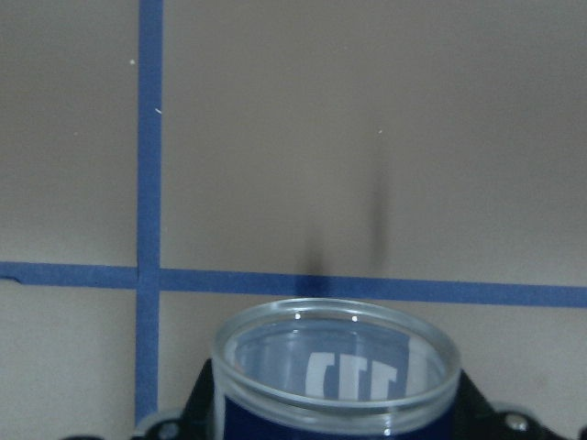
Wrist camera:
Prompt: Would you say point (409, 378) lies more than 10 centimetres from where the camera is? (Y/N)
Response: Y

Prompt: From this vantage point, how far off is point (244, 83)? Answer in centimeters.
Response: Approx. 18.2 centimetres

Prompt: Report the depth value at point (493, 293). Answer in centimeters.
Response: Approx. 19.3 centimetres

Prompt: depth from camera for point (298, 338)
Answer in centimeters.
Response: Approx. 18.4 centimetres

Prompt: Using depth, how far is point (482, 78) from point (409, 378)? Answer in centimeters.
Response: Approx. 13.4 centimetres

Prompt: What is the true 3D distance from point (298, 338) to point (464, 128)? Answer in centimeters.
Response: Approx. 11.7 centimetres

